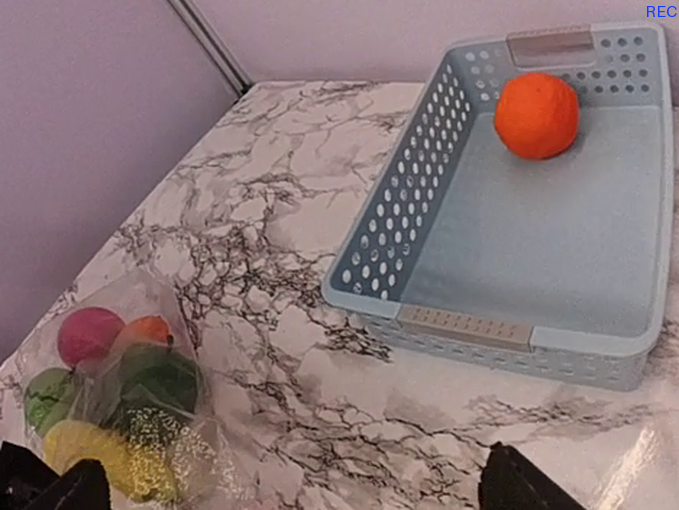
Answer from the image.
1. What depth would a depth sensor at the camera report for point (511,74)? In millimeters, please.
approx. 434 millimeters
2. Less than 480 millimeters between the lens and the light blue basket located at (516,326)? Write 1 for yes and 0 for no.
1
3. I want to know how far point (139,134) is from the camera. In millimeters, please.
approx. 801 millimeters
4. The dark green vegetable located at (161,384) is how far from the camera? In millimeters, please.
approx. 407 millimeters
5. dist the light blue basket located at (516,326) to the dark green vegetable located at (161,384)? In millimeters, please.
approx. 303 millimeters
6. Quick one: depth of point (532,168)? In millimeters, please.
approx. 413 millimeters
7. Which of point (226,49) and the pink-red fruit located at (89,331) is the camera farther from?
point (226,49)
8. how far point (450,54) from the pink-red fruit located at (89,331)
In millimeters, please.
approx. 456 millimeters
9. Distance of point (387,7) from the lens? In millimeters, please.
approx. 539 millimeters
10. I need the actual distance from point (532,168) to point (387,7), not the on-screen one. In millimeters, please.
approx. 272 millimeters
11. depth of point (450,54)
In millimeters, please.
approx. 446 millimeters
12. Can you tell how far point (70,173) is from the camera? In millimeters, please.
approx. 728 millimeters
